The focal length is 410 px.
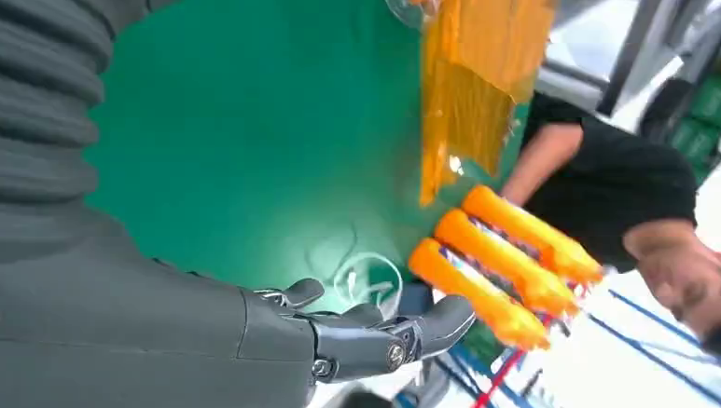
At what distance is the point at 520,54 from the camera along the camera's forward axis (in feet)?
2.112

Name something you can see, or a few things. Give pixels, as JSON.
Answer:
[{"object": "white cable", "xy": [367, 279]}]

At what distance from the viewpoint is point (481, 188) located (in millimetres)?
797

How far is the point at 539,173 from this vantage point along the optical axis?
0.880m

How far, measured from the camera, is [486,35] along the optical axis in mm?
549

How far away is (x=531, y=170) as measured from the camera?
881 millimetres

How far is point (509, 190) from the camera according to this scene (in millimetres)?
897

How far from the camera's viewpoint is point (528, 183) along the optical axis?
88.6 centimetres

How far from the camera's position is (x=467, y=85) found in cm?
48.2
